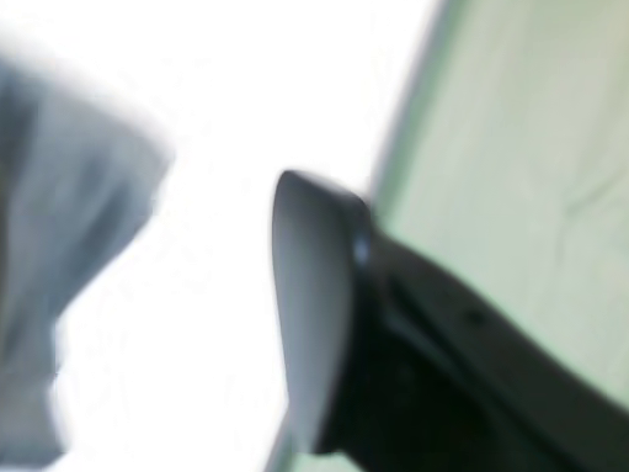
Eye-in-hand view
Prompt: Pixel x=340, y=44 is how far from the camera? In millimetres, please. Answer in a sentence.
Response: From the viewpoint of this photo, pixel x=340, y=44 is 263 mm away.

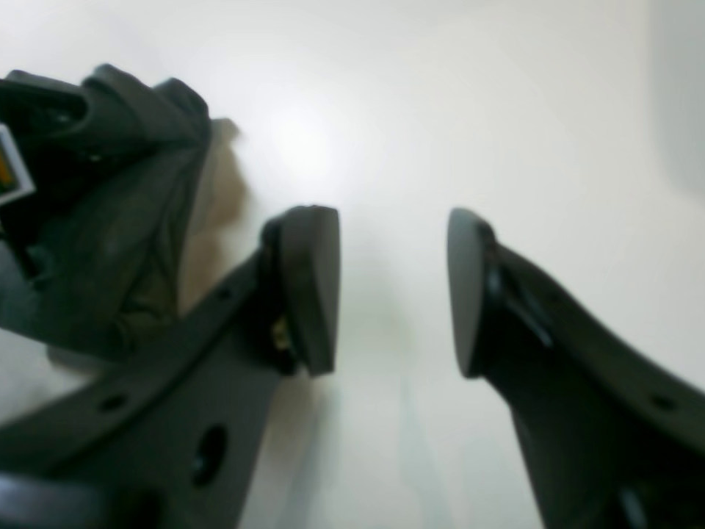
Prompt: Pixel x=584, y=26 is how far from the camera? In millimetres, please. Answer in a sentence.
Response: From the viewpoint of this photo, pixel x=584, y=26 is 207 mm away.

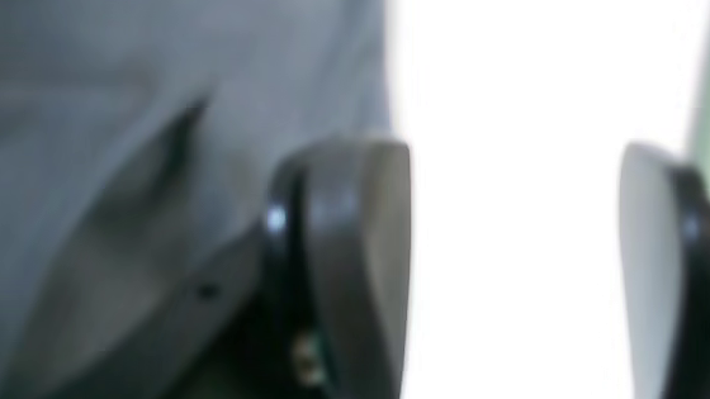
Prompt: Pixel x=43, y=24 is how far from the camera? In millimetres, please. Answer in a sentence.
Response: From the viewpoint of this photo, pixel x=43, y=24 is 207 mm away.

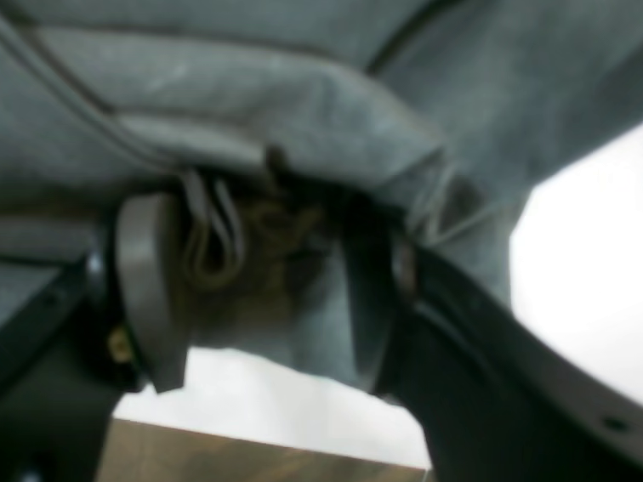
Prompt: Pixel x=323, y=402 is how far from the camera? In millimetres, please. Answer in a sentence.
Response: From the viewpoint of this photo, pixel x=323, y=402 is 155 mm away.

